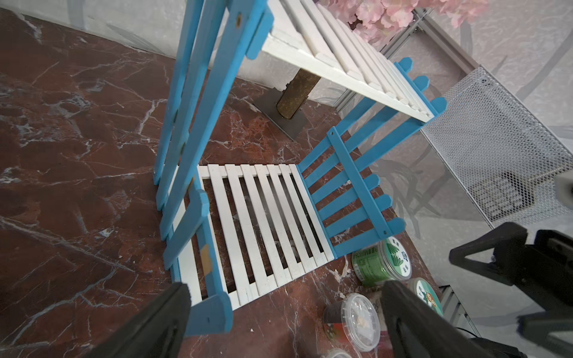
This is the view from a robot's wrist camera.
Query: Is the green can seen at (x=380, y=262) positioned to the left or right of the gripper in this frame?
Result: Right
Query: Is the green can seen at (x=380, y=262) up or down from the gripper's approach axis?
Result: Down
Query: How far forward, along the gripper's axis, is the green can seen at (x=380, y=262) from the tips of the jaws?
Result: 0.219 metres
